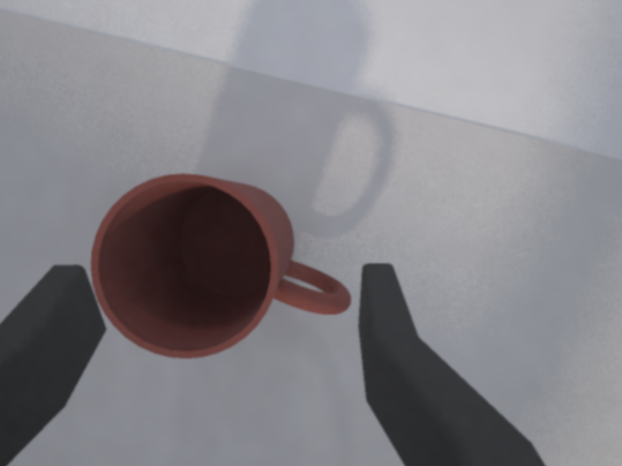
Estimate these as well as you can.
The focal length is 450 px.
The distance separating the spot at (173, 247) and the mug at (200, 265) is roughly 0.8 in.
The camera's distance to the mug at (200, 265) comes out to 11.2 in.
Looking through the camera, the spot at (260, 83) is about 11.0 in away.
